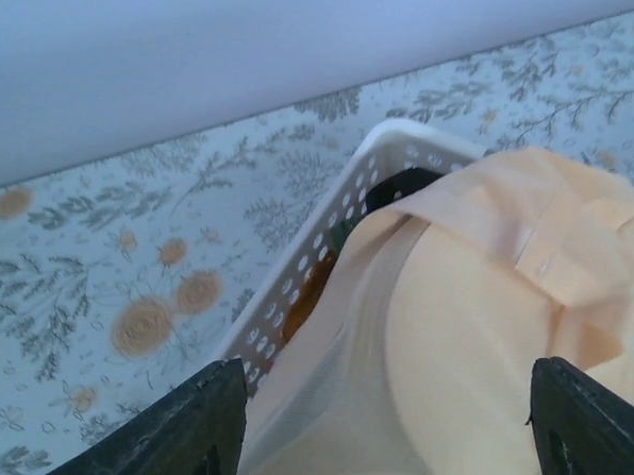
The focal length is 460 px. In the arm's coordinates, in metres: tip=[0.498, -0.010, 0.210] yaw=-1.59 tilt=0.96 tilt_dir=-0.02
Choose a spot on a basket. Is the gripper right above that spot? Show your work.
Basket: at (403, 145)
Where the gripper would land: (389, 416)
Error right in the picture ≈ 0.010 m
Error up in the picture ≈ 0.158 m
Picture right, in the arm's axes = (cos(yaw), sin(yaw)) = (cos(-1.59), sin(-1.59)) = (-0.019, -1.000)
Picture up, in the arm's axes = (-sin(yaw), cos(yaw)) = (1.000, -0.019)
Move = error right · picture right + error up · picture up = 0.010 · (-0.019, -1.000) + 0.158 · (1.000, -0.019) = (0.158, -0.013) m
New position = tip + move = (0.498, -0.010) + (0.158, -0.013) = (0.656, -0.023) m
Distance to move = √(0.158² + (-0.013)²) = 0.159 m
Lined up (within 0.02 m)? 0.159 ≥ 0.02, so no
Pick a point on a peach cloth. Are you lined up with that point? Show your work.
Peach cloth: at (531, 261)
Where the gripper would land: (389, 416)
Error right in the picture ≈ 0.054 m
Error up in the picture ≈ 0.054 m
Picture right, in the arm's axes = (cos(yaw), sin(yaw)) = (cos(-1.59), sin(-1.59)) = (-0.019, -1.000)
Picture up, in the arm's axes = (-sin(yaw), cos(yaw)) = (1.000, -0.019)
Move = error right · picture right + error up · picture up = 0.054 · (-0.019, -1.000) + 0.054 · (1.000, -0.019) = (0.053, -0.055) m
New position = tip + move = (0.498, -0.010) + (0.053, -0.055) = (0.551, -0.065) m
Distance to move = √(0.053² + (-0.055)²) = 0.076 m
Lined up (within 0.02 m)? 0.076 ≥ 0.02, so no
